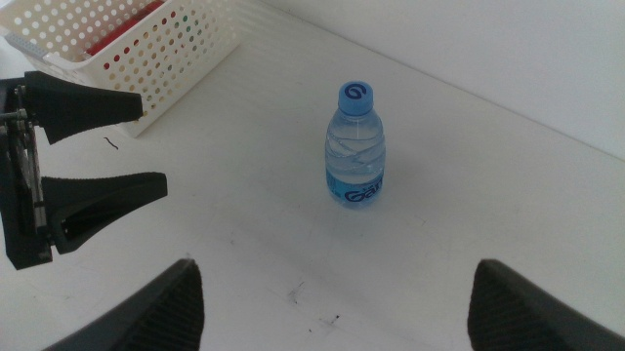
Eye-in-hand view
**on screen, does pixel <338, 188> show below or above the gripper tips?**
Above

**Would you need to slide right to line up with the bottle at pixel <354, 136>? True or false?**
True

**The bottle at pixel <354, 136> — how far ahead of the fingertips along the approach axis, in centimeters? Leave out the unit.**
30.8

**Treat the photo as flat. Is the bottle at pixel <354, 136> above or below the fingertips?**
Above

